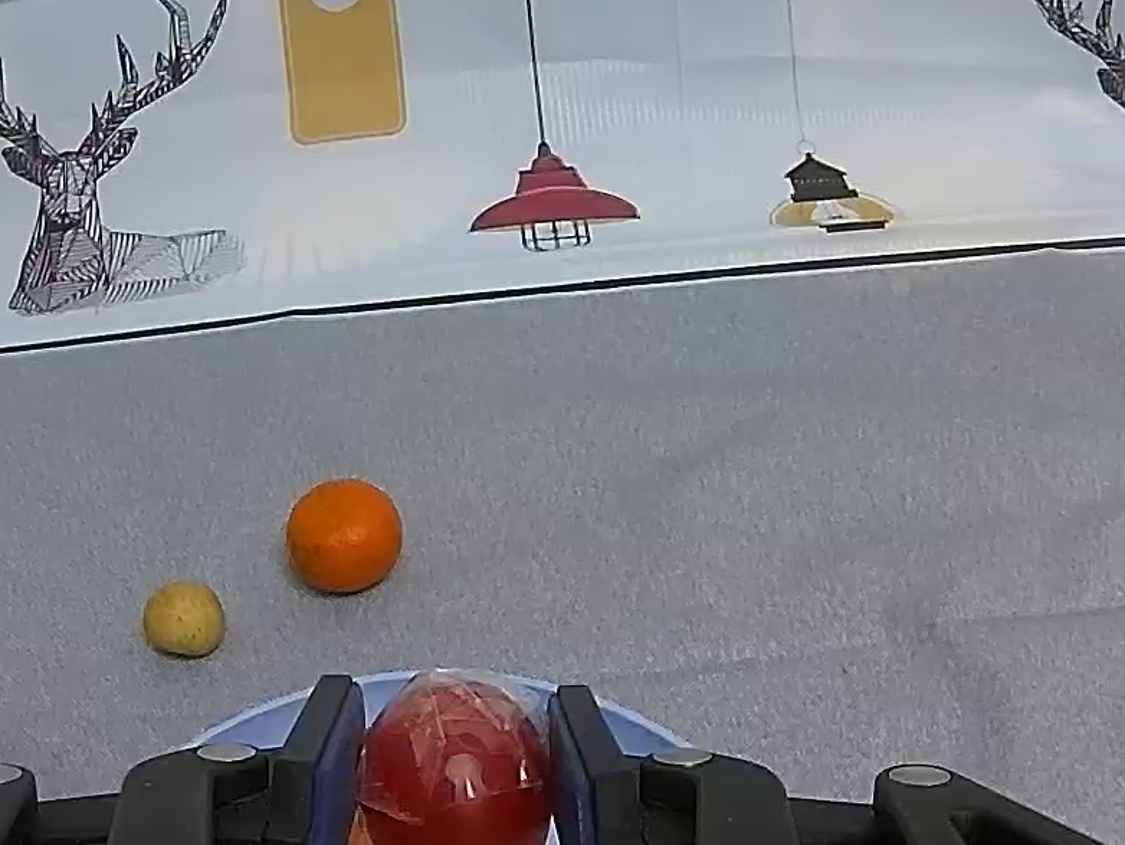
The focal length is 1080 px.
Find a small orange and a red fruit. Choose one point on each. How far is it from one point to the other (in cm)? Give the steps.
Small orange: pixel (343, 531), depth ≈ 35.4 cm
Red fruit: pixel (455, 759), depth ≈ 12.6 cm
Offset in the image plane ≈ 3.9 cm
Depth offset = 35.4 - 12.6 = 22.8 cm
Straight-line distance = √(offset in the image plane² + depth offset²) = √(3.9² + 22.8²) = 23.1 cm
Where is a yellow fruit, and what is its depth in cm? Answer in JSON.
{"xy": [183, 622], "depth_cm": 34.2}
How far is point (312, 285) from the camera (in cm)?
50.2
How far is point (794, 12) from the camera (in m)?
0.513
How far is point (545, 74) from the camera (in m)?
0.537
